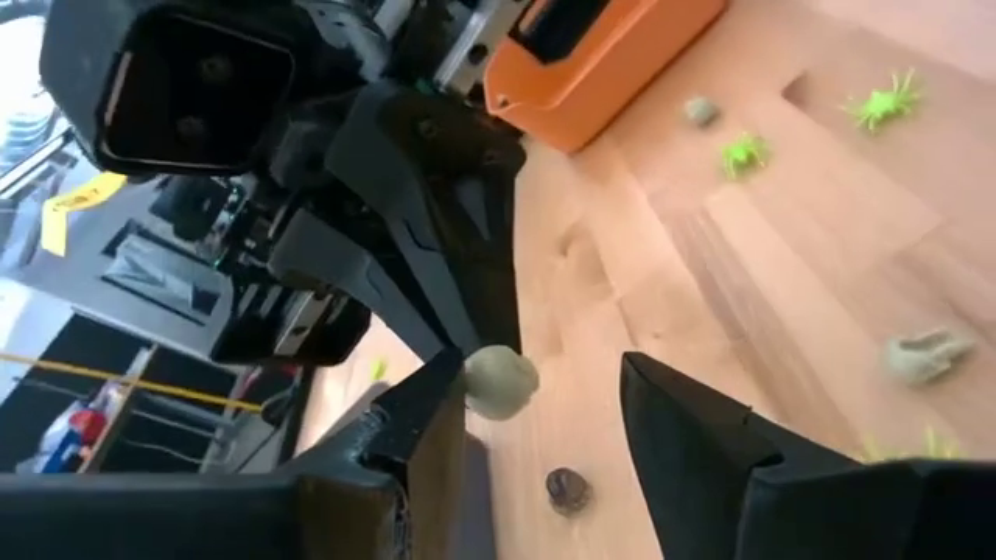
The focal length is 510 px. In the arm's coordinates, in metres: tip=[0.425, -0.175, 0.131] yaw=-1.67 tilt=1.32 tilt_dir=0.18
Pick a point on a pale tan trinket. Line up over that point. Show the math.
Pale tan trinket: at (498, 381)
Going straight down, the gripper lands at: (828, 541)
Offset right in the picture ≈ -0.013 m
Offset up in the picture ≈ 0.004 m
Picture right, in the arm's axes = (cos(yaw), sin(yaw)) = (cos(-1.67), sin(-1.67)) = (-0.099, -0.995)
Picture up, in the arm's axes = (-sin(yaw), cos(yaw)) = (0.995, -0.099)
Move = offset right * picture right + offset up * picture up = -0.013 * (-0.099, -0.995) + 0.004 * (0.995, -0.099) = (0.005, 0.013) m
New position = tip + move = (0.425, -0.175) + (0.005, 0.013) = (0.430, -0.162) m
Distance to move = sqrt(0.005^2 + 0.013^2) = 0.014 m
Already lined up (within 0.02 m)? 0.014 < 0.02, so yes
